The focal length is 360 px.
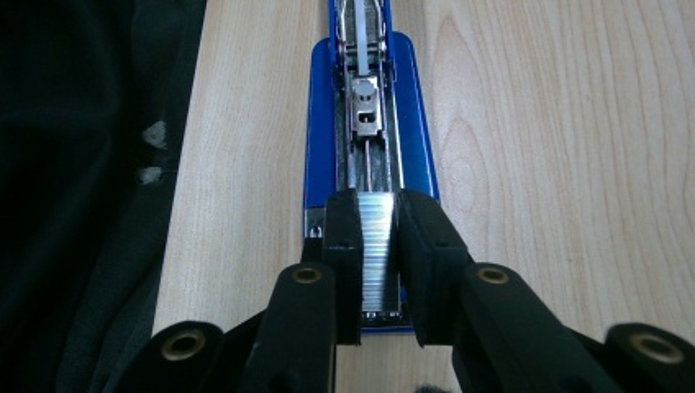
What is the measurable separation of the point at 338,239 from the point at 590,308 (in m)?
0.120

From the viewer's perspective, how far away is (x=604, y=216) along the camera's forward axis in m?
0.147

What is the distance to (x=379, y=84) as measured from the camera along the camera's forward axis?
0.138 m

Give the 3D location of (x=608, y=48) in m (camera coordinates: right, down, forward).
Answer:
(0.124, -0.070, 0.167)

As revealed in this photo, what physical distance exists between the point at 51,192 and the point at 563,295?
0.268 m

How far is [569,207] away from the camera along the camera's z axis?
150 millimetres

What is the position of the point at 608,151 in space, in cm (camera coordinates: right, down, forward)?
(11.5, -2.0, 15.4)

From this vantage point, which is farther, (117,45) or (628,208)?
(117,45)

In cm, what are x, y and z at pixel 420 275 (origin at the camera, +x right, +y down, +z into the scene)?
(1.6, 1.7, 7.8)

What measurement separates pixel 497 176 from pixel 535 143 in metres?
0.023

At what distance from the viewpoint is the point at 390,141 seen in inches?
5.33

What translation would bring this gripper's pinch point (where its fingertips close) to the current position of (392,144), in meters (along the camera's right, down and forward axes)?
(0.009, -0.026, 0.023)

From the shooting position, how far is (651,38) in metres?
0.167

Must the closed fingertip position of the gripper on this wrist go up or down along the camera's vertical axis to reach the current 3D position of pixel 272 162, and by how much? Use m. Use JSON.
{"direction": "up", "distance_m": 0.022}

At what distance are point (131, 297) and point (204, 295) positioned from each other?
0.336 feet

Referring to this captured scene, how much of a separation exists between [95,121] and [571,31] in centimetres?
26.1

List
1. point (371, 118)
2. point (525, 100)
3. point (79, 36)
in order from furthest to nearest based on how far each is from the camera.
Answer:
point (79, 36) → point (525, 100) → point (371, 118)

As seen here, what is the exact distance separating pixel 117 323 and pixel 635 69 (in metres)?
0.309

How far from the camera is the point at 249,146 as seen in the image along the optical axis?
0.169 metres

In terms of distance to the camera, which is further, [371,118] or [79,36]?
[79,36]

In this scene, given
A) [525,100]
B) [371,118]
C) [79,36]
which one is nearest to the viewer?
[371,118]

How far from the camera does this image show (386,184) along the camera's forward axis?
13.1cm

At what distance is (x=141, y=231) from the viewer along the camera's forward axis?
23.6 centimetres

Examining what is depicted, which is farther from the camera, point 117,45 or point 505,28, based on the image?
point 117,45

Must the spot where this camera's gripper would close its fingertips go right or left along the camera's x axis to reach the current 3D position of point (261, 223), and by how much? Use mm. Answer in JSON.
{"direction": "left", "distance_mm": 47}

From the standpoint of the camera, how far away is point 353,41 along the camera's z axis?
142mm

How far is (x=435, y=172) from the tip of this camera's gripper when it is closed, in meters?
0.048
